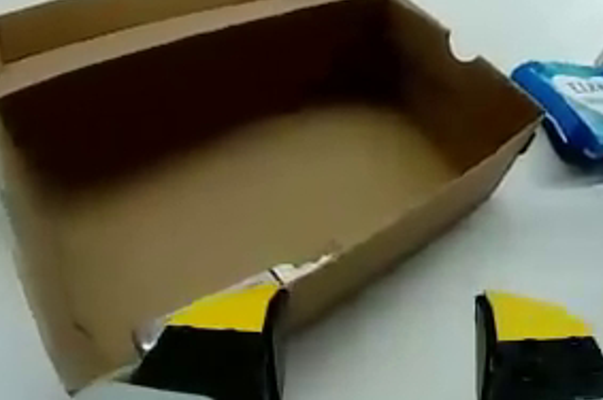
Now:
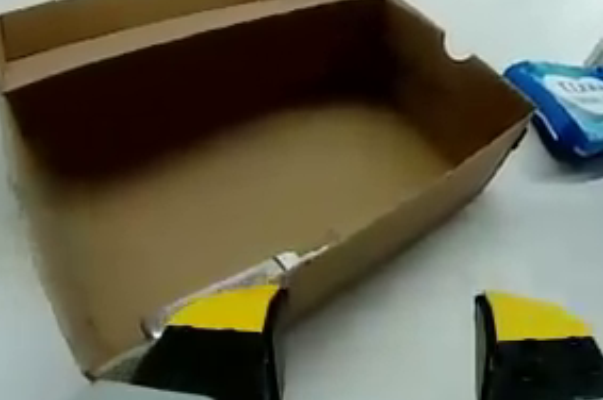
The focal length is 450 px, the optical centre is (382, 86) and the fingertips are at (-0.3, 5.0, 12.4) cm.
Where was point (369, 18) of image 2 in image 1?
[372, 16]
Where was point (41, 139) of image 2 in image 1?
[33, 146]
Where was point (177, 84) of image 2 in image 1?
[174, 87]
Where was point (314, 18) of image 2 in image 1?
[316, 17]
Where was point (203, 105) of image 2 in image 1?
[202, 108]
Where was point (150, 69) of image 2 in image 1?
[148, 71]
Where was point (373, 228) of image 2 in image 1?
[377, 238]
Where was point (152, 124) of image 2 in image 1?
[149, 128]
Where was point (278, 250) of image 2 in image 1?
[275, 262]
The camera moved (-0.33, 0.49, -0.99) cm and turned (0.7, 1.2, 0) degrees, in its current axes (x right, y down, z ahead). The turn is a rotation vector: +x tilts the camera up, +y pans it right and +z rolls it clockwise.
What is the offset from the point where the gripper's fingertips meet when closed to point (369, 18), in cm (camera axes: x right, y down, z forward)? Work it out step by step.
In image 1: (372, 16)
Lens distortion: small
With the camera's turn undone = (372, 16) rotated by (-0.7, -1.2, 0) degrees = (363, 22)
Shift in x = 363 - 369 = -6 px, too small to triangulate
Depth by eye ≈ 35.7 cm
Right of the camera = (x - centre x) * depth / focal length = (369 - 382) * 35.7 / 450 = -1.0 cm
Down from the camera = (y - centre y) * depth / focal length = (18 - 86) * 35.7 / 450 = -5.4 cm
Offset = (right, down, depth) - fingertips = (-1.0, -5.4, 35.7) - (-0.3, 5.0, 12.4) = (-0.7, -10.4, 23.3) cm
Is that point where the fingertips would close? no
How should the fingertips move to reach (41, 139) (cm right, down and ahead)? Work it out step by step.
In image 1: (33, 146)
Lens distortion: too large to triangulate
Depth by eye ≈ 20.1 cm
Right of the camera ≈ -19.4 cm
Down from the camera ≈ 3.0 cm
Offset = (right, down, depth) - fingertips = (-19.4, 3.0, 20.1) - (-0.3, 5.0, 12.4) = (-19.1, -2.0, 7.7) cm
Is that point where the fingertips would close? no
